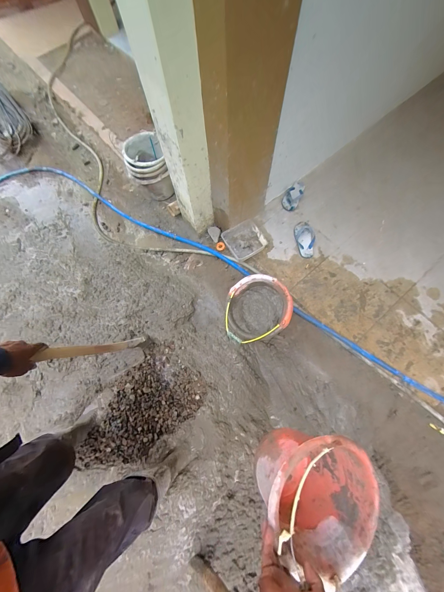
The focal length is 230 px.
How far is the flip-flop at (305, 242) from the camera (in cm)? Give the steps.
Edges: (300, 222), (310, 258)
Physical size ≈ 21.3 cm
Size in the image = √((310 − 300)² + (258 − 222)²) = 37 px
Depth = focal length × physical size ÷ size in the image = 230 × 21.3 ÷ 37 = 132.4 cm
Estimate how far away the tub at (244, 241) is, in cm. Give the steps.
Edges: (228, 250), (260, 230)
Physical size ≈ 21.7 cm
Size in the image = √((260 − 228)² + (250 − 230)²) = 38 px
Depth = focal length × physical size ÷ size in the image = 230 × 21.7 ÷ 38 = 131.3 cm
